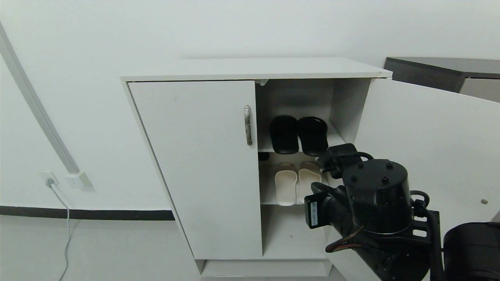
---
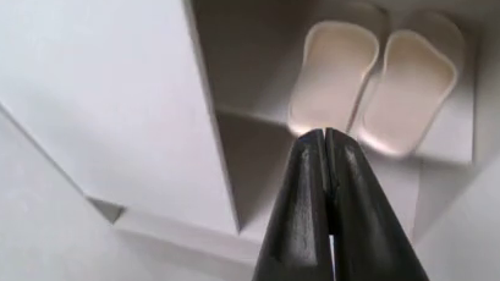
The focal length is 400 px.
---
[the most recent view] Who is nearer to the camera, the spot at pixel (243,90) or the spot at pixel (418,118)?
the spot at pixel (418,118)

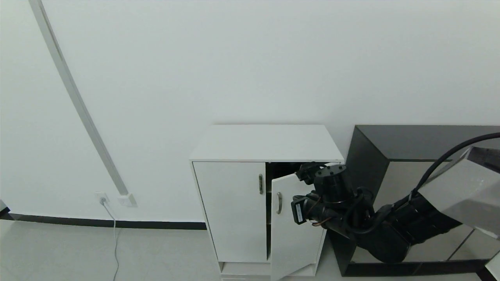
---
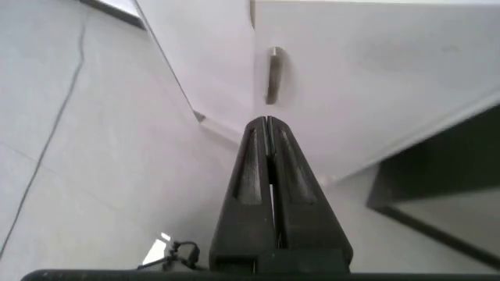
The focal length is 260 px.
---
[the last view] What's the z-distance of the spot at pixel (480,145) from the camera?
553 mm

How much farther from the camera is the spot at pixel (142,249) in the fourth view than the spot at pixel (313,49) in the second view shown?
484 mm

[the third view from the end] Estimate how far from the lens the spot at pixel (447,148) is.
408 mm

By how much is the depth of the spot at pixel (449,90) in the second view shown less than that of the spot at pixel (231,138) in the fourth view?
625 mm

